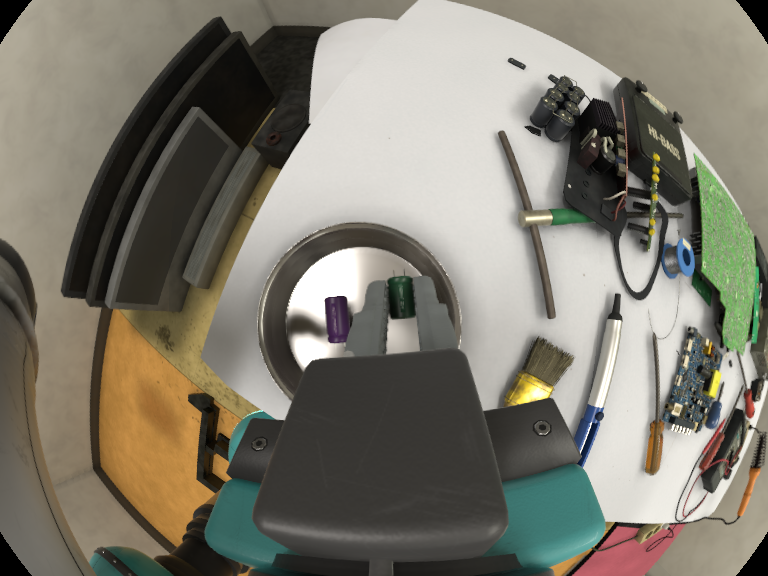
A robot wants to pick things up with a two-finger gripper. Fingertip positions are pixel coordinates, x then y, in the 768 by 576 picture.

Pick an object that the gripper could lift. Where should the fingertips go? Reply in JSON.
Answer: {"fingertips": [[667, 233], [677, 286]]}

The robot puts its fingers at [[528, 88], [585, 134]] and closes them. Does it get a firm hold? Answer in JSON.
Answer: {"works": false, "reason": "blocked"}

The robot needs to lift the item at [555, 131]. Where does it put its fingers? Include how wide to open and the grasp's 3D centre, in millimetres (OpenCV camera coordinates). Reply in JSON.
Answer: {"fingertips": [[523, 104], [573, 146]], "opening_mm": 72, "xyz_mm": [180, -178, 223]}

